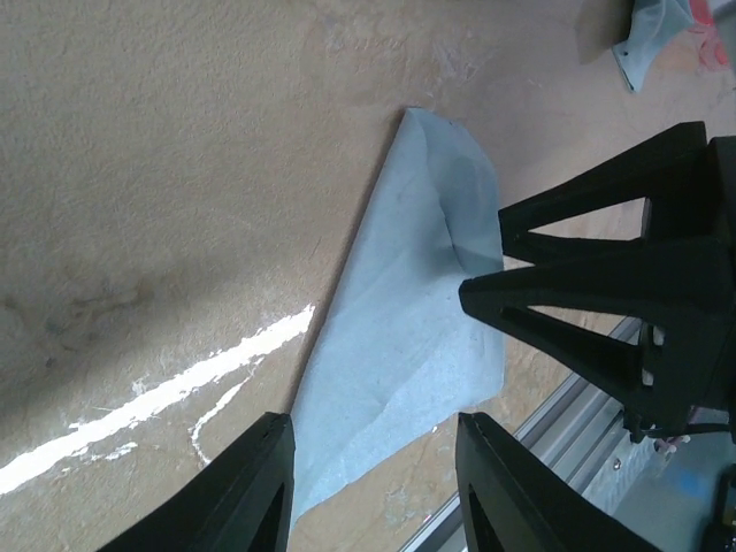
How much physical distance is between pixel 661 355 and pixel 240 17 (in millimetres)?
149

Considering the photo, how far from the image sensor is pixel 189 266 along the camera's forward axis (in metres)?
0.122

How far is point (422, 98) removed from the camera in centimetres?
16.9

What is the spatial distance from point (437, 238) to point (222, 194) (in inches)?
3.59

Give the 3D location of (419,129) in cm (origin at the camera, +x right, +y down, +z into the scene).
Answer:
(1.9, -5.6, 17.0)

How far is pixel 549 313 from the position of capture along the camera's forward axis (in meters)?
0.258

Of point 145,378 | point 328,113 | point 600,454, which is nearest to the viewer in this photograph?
point 145,378

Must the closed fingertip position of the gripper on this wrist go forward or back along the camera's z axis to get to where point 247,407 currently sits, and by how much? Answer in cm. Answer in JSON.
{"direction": "forward", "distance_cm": 4.5}

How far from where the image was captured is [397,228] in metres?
0.170

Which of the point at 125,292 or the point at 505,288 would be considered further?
the point at 505,288

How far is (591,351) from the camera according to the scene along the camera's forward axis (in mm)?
152

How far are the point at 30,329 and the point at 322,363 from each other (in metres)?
0.084

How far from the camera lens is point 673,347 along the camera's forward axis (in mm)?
118

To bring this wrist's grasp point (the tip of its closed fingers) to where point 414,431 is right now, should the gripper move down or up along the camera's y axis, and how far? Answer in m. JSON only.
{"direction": "down", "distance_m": 0.033}

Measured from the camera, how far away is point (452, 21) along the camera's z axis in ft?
0.570

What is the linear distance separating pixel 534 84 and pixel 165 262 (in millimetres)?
188

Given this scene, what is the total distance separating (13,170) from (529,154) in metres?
0.204

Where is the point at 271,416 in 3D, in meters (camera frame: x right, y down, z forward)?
(-0.020, 0.028, 0.090)

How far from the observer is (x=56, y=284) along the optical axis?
0.338 ft

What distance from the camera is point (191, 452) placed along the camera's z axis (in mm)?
130

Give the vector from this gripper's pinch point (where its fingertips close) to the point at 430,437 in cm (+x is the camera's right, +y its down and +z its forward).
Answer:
(2.6, 3.8, 10.7)

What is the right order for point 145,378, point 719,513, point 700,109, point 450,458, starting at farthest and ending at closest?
point 719,513
point 700,109
point 450,458
point 145,378

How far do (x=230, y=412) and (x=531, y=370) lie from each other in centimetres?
18.0

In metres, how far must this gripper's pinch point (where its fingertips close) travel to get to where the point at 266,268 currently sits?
0.065

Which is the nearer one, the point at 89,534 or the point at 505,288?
the point at 89,534

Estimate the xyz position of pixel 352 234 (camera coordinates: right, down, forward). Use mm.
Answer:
(-6, -15, 157)
